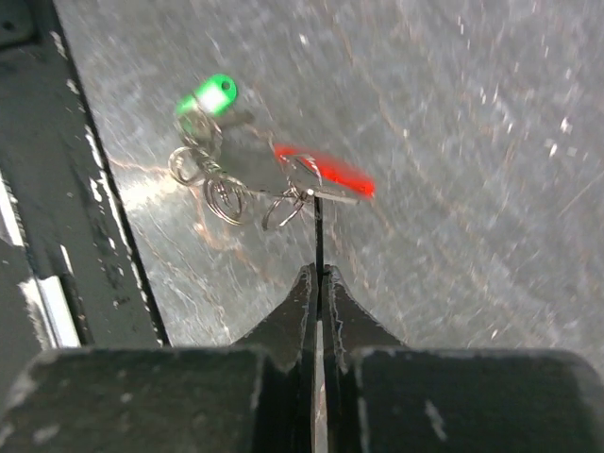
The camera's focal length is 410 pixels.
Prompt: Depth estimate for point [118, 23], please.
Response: 0.296 meters.

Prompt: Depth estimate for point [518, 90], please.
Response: 0.325 meters.

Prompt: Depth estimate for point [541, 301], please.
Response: 0.311 meters.

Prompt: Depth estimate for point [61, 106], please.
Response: 0.285 meters.

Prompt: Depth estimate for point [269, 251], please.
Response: 0.292 meters.

